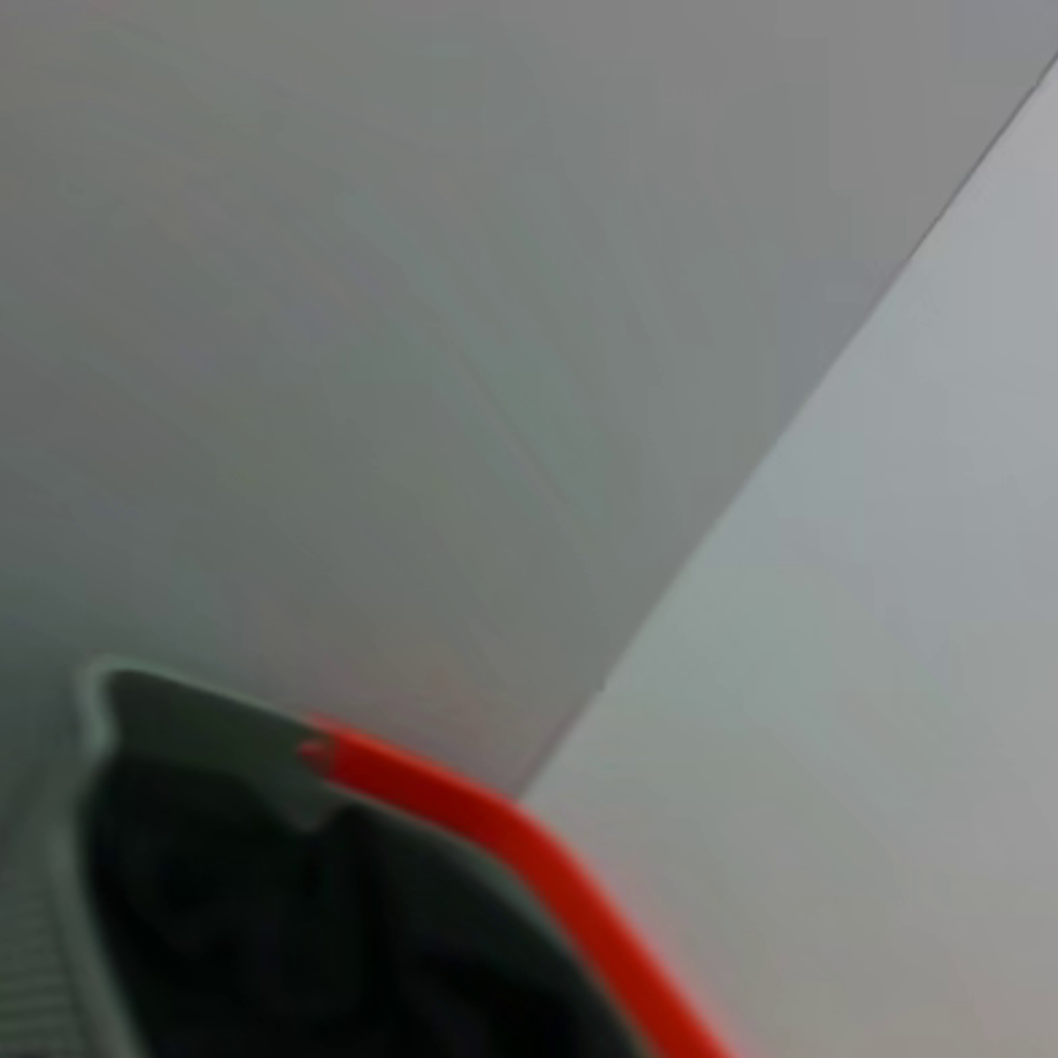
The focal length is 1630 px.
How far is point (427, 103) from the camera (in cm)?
62.4
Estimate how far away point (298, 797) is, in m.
0.757
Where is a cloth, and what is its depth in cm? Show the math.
Pixel: (381, 1045)
Endpoints: (144, 1026), (616, 1026)
Size in pixels = 616 - 144 = 472 px
Real size ≈ 14.7 cm
Distance from the camera = focal length × real size / size in pixels = 1630 × 14.7 / 472 = 50.8 cm
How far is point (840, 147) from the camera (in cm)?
69.2
